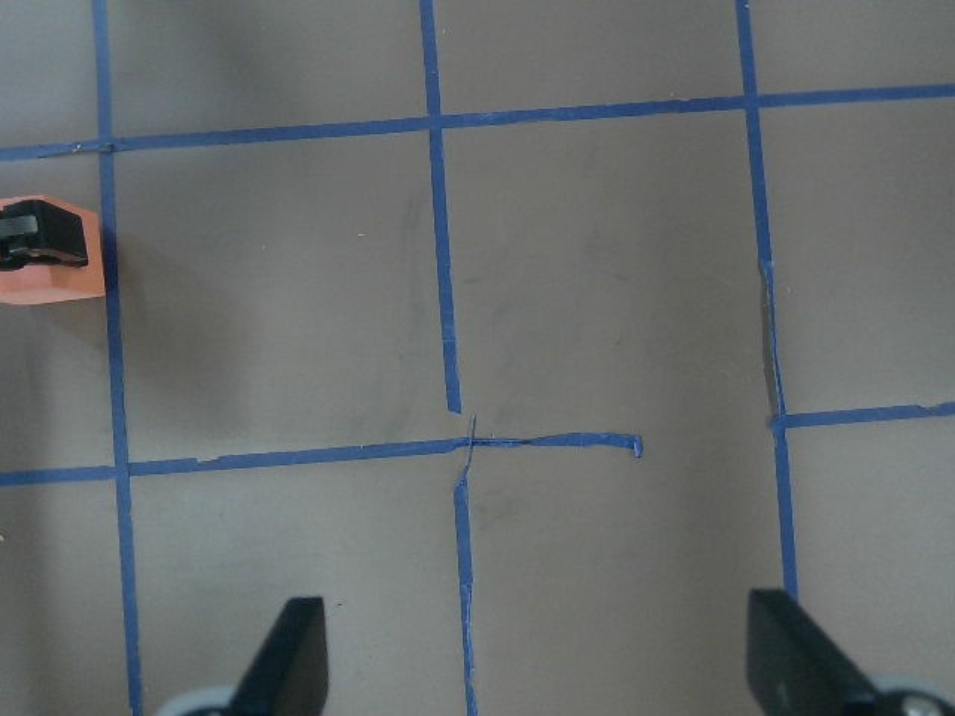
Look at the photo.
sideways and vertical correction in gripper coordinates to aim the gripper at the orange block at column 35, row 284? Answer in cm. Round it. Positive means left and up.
(+30, +8)
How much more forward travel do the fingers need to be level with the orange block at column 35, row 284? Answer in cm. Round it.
28
